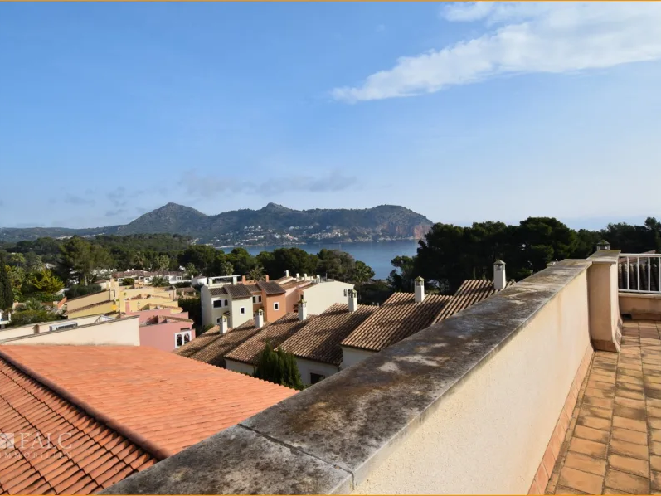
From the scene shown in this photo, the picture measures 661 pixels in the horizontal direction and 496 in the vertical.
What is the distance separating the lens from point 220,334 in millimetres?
23678

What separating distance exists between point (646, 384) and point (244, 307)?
3553 cm

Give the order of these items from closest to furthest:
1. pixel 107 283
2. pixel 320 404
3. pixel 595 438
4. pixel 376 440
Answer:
pixel 376 440 → pixel 320 404 → pixel 595 438 → pixel 107 283

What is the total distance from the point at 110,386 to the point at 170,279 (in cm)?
6410

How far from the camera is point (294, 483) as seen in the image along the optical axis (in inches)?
34.5

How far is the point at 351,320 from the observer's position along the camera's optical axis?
673 inches

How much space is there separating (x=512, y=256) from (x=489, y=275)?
3.51 meters

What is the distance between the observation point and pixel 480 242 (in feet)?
130

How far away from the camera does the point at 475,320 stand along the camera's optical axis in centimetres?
217

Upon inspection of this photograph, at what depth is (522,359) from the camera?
2007 millimetres

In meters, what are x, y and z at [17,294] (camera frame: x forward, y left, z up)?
(46.69, 38.00, -5.62)

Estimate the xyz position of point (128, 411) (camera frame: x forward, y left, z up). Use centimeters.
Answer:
(402, 210, -171)

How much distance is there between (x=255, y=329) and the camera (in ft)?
71.0

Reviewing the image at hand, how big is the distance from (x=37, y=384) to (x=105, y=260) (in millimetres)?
67320

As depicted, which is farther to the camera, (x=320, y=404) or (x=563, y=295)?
(x=563, y=295)

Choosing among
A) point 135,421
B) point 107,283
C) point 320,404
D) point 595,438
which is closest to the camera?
point 320,404

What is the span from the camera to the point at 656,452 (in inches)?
88.3

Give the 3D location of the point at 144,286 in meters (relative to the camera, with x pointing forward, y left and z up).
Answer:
(48.83, 23.58, -4.94)

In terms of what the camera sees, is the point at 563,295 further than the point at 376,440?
Yes

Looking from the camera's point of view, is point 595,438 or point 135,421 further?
point 135,421

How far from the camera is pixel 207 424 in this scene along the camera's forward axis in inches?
150

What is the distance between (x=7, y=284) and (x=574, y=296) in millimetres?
52749

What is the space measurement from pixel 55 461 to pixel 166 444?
38.2 inches
